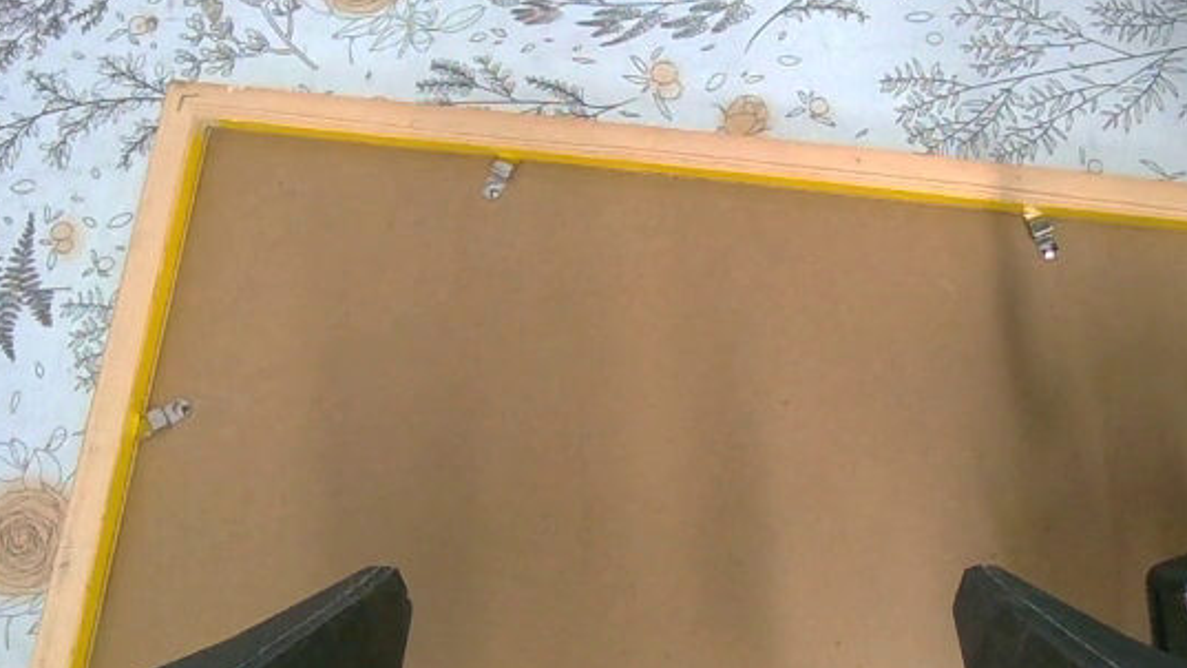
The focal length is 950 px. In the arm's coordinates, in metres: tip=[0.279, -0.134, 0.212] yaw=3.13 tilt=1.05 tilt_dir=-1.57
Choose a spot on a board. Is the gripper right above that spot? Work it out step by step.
Board: pixel (686, 392)
Spot straight below the gripper: (705, 606)
Error right in the image: about -0.007 m
Error up in the image: about 0.080 m
Image right, in the arm's axes = (cos(yaw), sin(yaw)) = (cos(3.13), sin(3.13)) = (-1.000, 0.012)
Image up, in the arm's axes = (-sin(yaw), cos(yaw)) = (-0.012, -1.000)
Move = error right * image right + error up * image up = -0.007 * (-1.000, 0.012) + 0.080 * (-0.012, -1.000) = (0.006, -0.080) m
Target = tip + move = (0.279, -0.134) + (0.006, -0.080) = (0.285, -0.214) m
Length of the move = sqrt(0.006^2 + (-0.080)^2) = 0.080 m
Lined up (within 0.02 m)? 0.080 >= 0.02, so no
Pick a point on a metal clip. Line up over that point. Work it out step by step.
Metal clip: pixel (166, 414)
Spot straight below the gripper: (705, 606)
Error right in the image: about -0.209 m
Error up in the image: about 0.073 m
Image right, in the arm's axes = (cos(yaw), sin(yaw)) = (cos(3.13), sin(3.13)) = (-1.000, 0.012)
Image up, in the arm's axes = (-sin(yaw), cos(yaw)) = (-0.012, -1.000)
Move = error right * image right + error up * image up = -0.209 * (-1.000, 0.012) + 0.073 * (-0.012, -1.000) = (0.208, -0.076) m
Target = tip + move = (0.279, -0.134) + (0.208, -0.076) = (0.487, -0.210) m
Length of the move = sqrt(0.208^2 + (-0.076)^2) = 0.221 m
Already lined up (within 0.02 m)? 0.221 >= 0.02, so no
